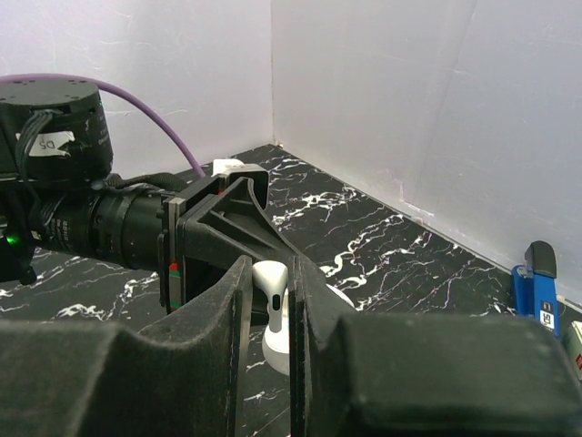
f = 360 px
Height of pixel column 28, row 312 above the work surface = 0mm.
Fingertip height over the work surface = 250mm.
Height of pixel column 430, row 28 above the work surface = 280mm.
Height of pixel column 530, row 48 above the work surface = 274mm.
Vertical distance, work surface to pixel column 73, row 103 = 286mm.
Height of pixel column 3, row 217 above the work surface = 220mm.
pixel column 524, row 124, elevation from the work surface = 189mm.
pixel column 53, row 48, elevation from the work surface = 241mm.
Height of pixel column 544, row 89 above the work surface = 233mm.
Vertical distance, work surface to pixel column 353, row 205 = 0mm.
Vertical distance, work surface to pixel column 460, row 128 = 157mm.
